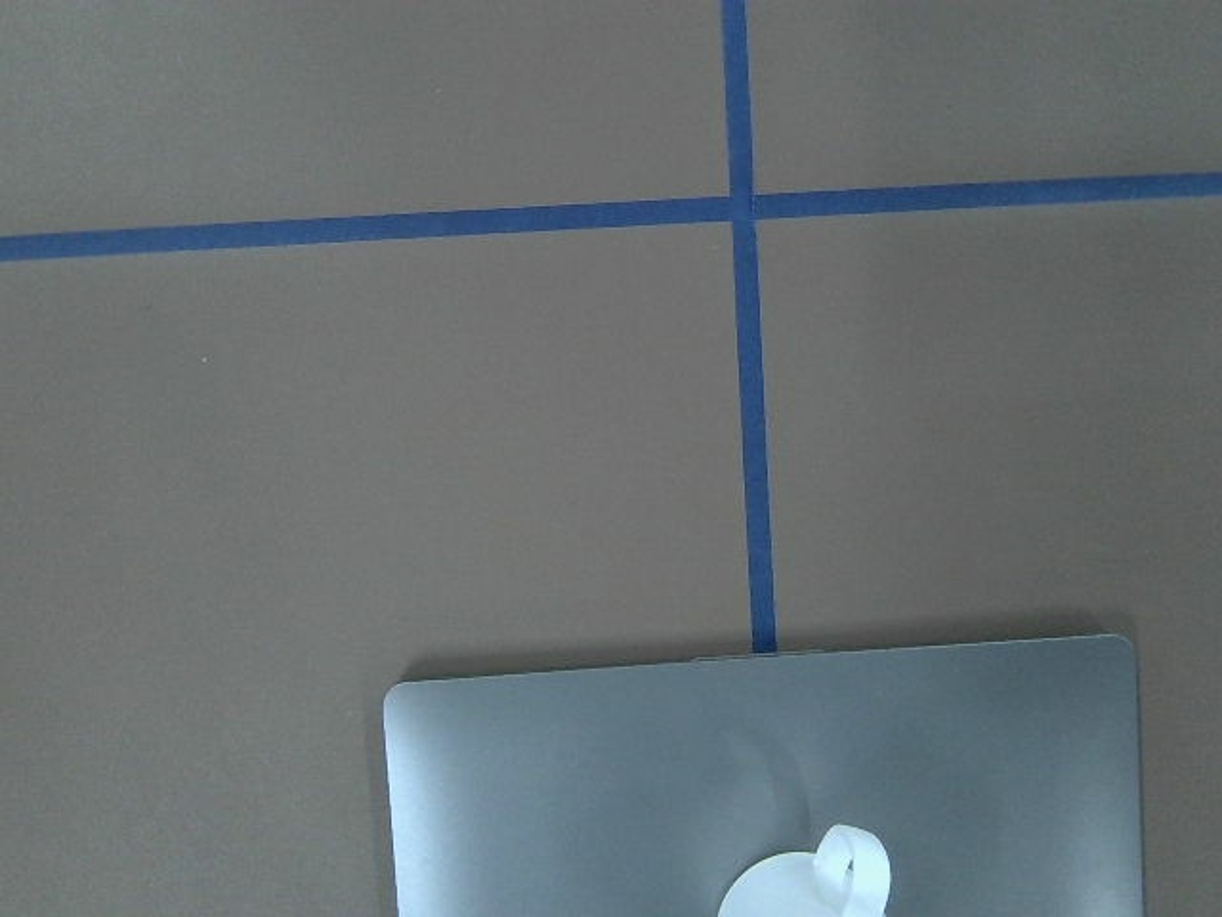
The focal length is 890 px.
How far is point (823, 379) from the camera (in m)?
0.366
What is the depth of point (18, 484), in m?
0.364
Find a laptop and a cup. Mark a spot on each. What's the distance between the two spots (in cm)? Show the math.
Laptop: pixel (611, 767), depth ≈ 36.2 cm
Cup: pixel (810, 891), depth ≈ 35.2 cm
Offset in the image plane ≈ 9.1 cm
Depth offset = 36.2 − 35.2 = 1.0 cm
Total distance = √(offset in the image plane² + depth offset²) = √(9.1² + 1.0²) = 9.2 cm
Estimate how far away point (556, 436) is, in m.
0.366
